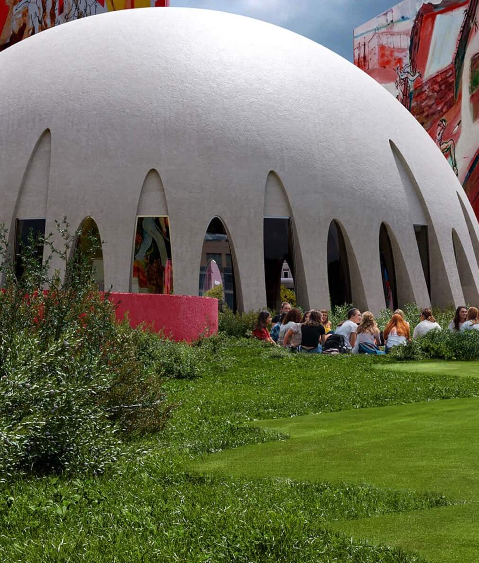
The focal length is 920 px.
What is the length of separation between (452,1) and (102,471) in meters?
48.3

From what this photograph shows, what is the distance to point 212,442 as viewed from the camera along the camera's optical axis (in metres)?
9.94

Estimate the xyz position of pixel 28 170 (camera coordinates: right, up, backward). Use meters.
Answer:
(-5.67, 2.97, -24.39)

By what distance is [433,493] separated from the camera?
717cm

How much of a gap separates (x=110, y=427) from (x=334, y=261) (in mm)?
17450

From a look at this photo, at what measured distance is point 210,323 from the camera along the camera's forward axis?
1988 centimetres

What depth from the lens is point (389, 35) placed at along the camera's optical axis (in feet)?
190

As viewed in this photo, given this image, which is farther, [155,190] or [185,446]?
[155,190]

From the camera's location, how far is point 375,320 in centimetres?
2274

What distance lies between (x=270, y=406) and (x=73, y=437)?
442 cm

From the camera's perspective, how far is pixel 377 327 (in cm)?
1992

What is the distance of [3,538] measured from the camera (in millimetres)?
6286

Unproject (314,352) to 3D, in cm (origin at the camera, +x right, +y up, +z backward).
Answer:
(156, -148, -1961)

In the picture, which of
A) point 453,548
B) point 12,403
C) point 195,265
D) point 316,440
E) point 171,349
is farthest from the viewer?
point 195,265

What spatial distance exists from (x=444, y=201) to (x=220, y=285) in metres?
8.50

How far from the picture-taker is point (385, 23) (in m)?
58.4

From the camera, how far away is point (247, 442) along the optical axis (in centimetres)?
1014

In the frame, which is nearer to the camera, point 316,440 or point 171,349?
point 316,440

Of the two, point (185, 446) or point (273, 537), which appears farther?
point (185, 446)

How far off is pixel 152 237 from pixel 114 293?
6748 mm

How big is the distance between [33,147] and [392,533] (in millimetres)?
20091

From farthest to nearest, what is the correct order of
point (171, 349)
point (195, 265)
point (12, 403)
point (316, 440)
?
1. point (195, 265)
2. point (171, 349)
3. point (316, 440)
4. point (12, 403)

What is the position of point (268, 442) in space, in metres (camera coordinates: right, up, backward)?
(0.31, -1.74, -10.20)
